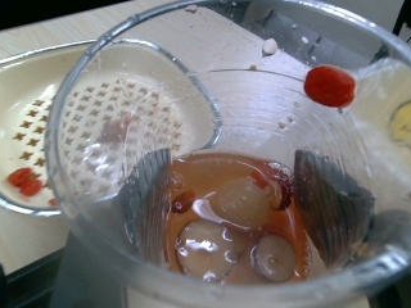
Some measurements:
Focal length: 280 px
1. Who's closer to the camera, the surface at <16, 149> or the surface at <46, 37>?
surface at <16, 149>
2. Who's closer to the camera, the surface at <40, 228> or the surface at <62, 26>?
surface at <40, 228>
3. What is the depth value of the surface at <21, 258>? Measure in millimetres.
235
4. Camera-to-surface at <54, 223> range? Measure in millimetres.
258
5. what depth is the surface at <51, 240> at
Measure in millimetres.
248
